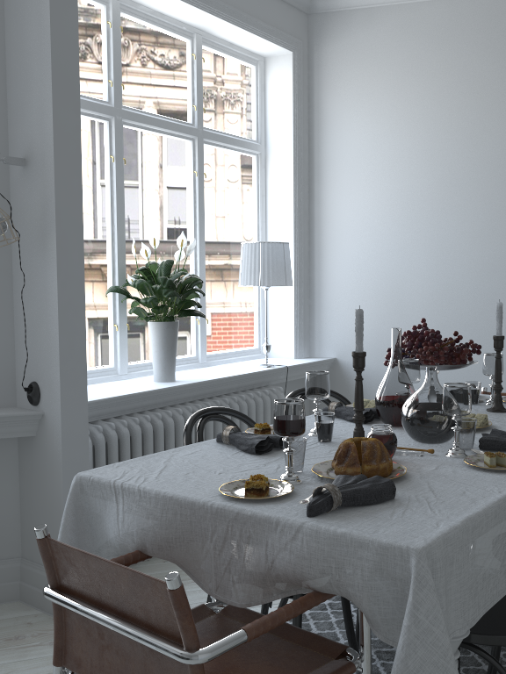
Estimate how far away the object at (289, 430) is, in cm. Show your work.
Edge pixels: (289, 398), (289, 481)
Actual size ≈ 21.4 cm
Size in the image = 481 - 398 = 83 px
Focal length ≈ 780 px
Distance = focal length · actual size / size in the image = 780 · 21.4 / 83 = 201.1 cm
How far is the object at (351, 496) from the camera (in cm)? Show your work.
Edge pixels: (307, 506), (396, 488)
Actual size ≈ 20.9 cm
Size in the image = √((396 - 307)² + (506 - 488)²) = 91 px
Distance = focal length · actual size / size in the image = 780 · 20.9 / 91 = 179.1 cm
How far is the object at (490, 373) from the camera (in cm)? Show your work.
Edge pixels: (494, 353), (486, 406)
Actual size ≈ 22.2 cm
Size in the image = √((494 - 486)² + (406 - 353)²) = 54 px
Distance = focal length · actual size / size in the image = 780 · 22.2 / 54 = 320.7 cm
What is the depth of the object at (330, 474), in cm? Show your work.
Edge pixels: (311, 470), (406, 470)
Actual size ≈ 25.2 cm
Size in the image = 406 - 311 = 95 px
Distance = focal length · actual size / size in the image = 780 · 25.2 / 95 = 206.9 cm
